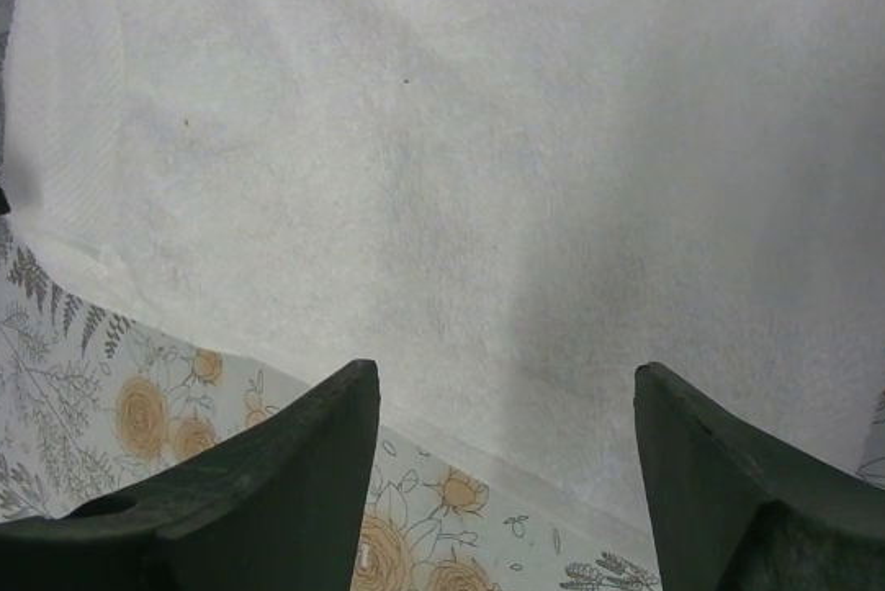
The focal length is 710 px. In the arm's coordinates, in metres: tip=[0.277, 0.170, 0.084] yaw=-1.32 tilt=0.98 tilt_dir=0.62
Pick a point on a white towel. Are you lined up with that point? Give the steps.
White towel: pixel (499, 138)
Going straight down, the gripper lands at: (613, 350)
Gap right in the picture: about -0.036 m
Gap up in the picture: about 0.065 m
Picture right, in the arm's axes = (cos(yaw), sin(yaw)) = (cos(-1.32), sin(-1.32)) = (0.248, -0.969)
Picture up, in the arm's axes = (-sin(yaw), cos(yaw)) = (0.969, 0.248)
Move = gap right * picture right + gap up * picture up = -0.036 * (0.248, -0.969) + 0.065 * (0.969, 0.248) = (0.054, 0.051) m
Goal = tip + move = (0.277, 0.170) + (0.054, 0.051) = (0.331, 0.221) m
Length of the move = sqrt(0.054^2 + 0.051^2) = 0.074 m
Lined up (within 0.02 m)? 0.074 >= 0.02, so no
